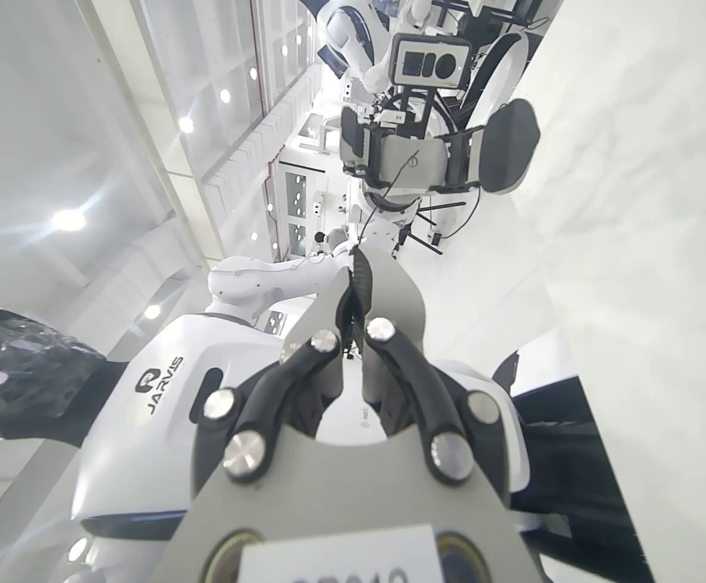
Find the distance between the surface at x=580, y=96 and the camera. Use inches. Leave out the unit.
10.6
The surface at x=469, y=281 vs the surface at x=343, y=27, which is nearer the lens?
surface at x=343, y=27
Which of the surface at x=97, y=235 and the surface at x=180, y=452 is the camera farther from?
surface at x=97, y=235
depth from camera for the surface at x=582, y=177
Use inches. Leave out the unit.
9.9
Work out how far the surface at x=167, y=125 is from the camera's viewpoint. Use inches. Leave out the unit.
135.5
